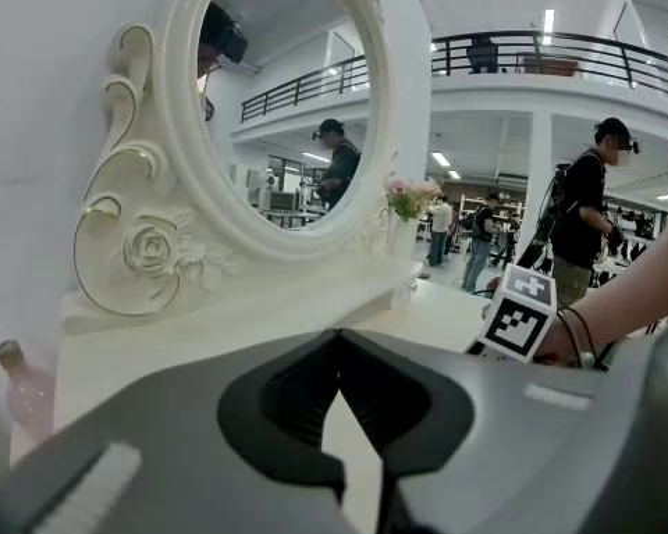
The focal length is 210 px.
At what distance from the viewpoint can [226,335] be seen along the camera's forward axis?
231 millimetres

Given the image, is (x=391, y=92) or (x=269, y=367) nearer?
(x=269, y=367)

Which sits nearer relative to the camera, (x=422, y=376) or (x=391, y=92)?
(x=422, y=376)

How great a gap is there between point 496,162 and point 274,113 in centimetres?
472.5

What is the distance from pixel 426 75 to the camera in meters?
0.691

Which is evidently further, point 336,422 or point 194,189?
point 336,422

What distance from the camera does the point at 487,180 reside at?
4.039 metres

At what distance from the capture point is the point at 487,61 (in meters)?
1.700

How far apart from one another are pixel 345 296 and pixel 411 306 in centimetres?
26.4

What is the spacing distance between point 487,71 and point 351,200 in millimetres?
3607

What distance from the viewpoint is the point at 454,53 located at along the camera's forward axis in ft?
6.172

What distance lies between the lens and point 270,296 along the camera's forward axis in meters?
0.337

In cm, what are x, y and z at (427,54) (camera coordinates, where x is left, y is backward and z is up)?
(-47.8, -67.2, 104.2)

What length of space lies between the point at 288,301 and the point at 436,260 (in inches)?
187.98

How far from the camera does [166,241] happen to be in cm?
18.7

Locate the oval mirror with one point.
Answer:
[290,86]

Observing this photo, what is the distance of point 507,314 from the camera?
0.604ft

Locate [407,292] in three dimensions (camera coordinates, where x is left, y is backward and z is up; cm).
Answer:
(-19.5, -55.4, -7.3)
